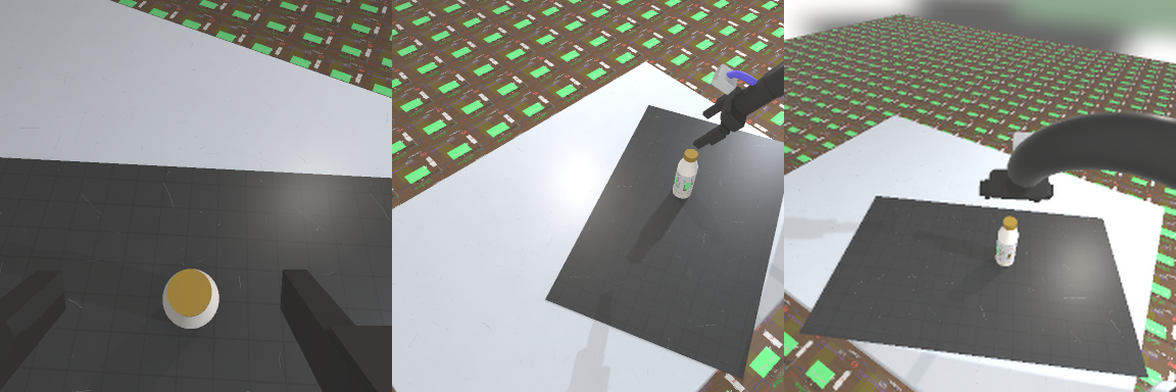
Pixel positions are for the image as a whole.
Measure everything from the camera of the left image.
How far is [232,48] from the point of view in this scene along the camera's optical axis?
486 millimetres

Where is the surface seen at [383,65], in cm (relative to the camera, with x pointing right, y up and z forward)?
(93.7, 65.6, 134.6)

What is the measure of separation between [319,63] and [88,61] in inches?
49.68

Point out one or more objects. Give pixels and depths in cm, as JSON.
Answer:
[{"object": "bottle", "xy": [190, 298], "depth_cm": 18.1}]

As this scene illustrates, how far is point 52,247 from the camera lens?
1.085 ft

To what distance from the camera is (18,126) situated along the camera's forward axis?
0.413 meters

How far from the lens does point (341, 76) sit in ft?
4.307

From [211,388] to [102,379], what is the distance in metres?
0.108

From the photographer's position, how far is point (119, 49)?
19.10 inches

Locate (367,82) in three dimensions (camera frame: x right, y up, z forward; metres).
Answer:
(0.827, 0.546, 1.295)

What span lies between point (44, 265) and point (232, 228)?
225mm

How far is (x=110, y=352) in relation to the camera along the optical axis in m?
0.283

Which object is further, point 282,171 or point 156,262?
point 282,171

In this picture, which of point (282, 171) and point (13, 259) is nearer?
point (13, 259)

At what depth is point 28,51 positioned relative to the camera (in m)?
0.483

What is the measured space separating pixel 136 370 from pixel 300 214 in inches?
10.06

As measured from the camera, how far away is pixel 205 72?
18.09 inches
